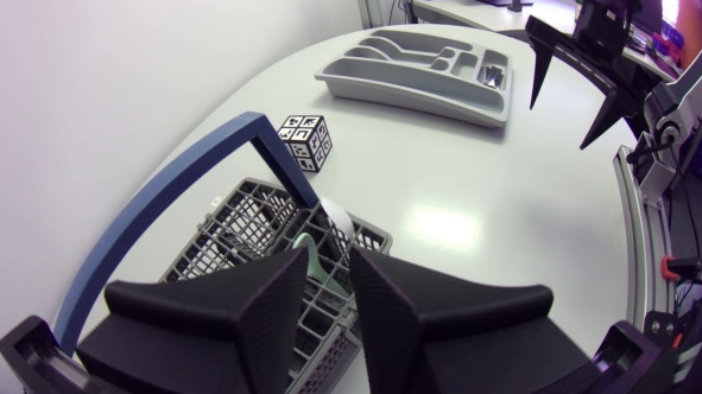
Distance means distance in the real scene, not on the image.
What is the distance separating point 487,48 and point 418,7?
0.795 meters

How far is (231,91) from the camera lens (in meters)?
0.658

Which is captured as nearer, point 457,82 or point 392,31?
point 457,82

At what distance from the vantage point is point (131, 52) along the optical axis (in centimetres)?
36.3

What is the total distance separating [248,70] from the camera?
686 millimetres

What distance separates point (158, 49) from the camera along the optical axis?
42.1 centimetres

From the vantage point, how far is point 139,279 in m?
0.318

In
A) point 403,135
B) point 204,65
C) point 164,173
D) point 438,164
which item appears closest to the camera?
point 164,173

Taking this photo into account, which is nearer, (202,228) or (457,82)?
(202,228)

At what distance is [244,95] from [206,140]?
0.591m

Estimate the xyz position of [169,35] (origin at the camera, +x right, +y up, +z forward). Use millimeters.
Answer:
(-410, 370, 429)

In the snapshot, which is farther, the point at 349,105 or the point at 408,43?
the point at 408,43

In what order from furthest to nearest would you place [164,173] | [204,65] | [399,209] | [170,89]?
[204,65] → [170,89] → [399,209] → [164,173]

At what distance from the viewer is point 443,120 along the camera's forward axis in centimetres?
41.7

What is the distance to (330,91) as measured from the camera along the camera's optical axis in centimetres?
50.6

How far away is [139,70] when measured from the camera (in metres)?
0.400

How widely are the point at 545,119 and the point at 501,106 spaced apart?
9.9 cm

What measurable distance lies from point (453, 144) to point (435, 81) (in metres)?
0.144

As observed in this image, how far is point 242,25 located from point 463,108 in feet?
2.086

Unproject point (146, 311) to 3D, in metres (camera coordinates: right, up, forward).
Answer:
(-0.036, -0.022, 0.035)

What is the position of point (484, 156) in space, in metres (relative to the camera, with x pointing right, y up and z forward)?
(0.194, 0.057, 0.354)

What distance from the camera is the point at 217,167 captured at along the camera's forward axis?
448 mm

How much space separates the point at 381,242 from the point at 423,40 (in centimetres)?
58.2
